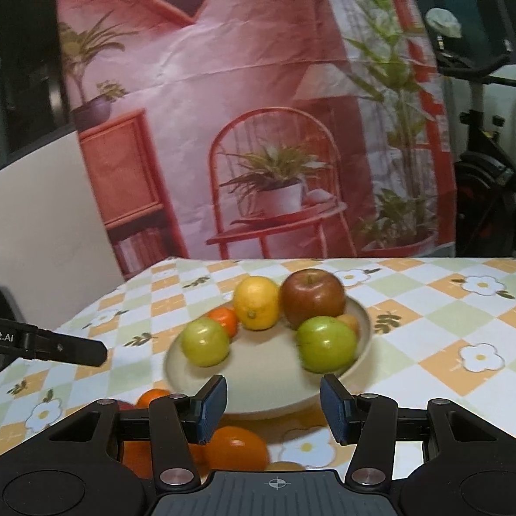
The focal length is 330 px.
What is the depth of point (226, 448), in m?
0.183
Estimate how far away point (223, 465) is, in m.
0.179
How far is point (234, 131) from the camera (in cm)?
83.2
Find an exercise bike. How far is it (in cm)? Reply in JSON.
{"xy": [493, 227], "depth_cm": 104.0}
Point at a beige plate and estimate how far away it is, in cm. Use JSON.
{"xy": [267, 381], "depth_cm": 27.2}
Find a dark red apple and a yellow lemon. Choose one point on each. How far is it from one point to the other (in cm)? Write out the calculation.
Dark red apple: at (311, 292), depth ≈ 29.5 cm
Yellow lemon: at (255, 298), depth ≈ 32.2 cm
Difference in the image plane ≈ 5.2 cm
Depth difference = 32.2 - 29.5 = 2.7 cm
Straight-line distance = sqrt(difference in the image plane^2 + depth difference^2) = sqrt(5.2^2 + 2.7^2) = 5.9 cm
